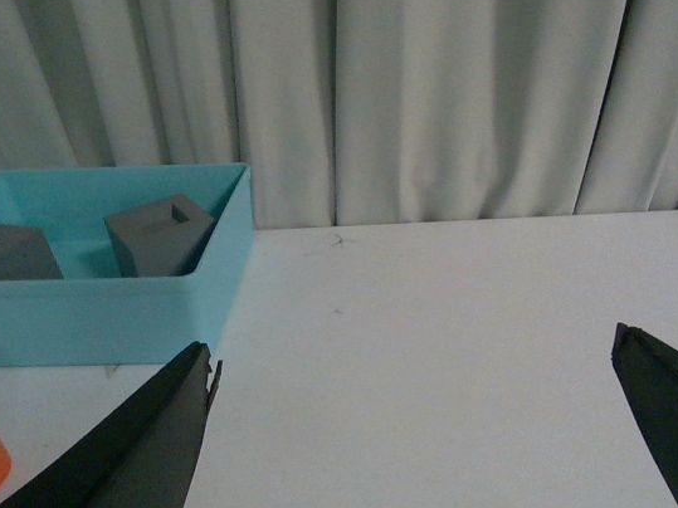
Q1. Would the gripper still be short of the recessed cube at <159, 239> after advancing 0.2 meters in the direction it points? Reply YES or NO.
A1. YES

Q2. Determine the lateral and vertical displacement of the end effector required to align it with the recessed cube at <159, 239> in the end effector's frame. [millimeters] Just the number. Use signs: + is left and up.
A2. [+198, -181]

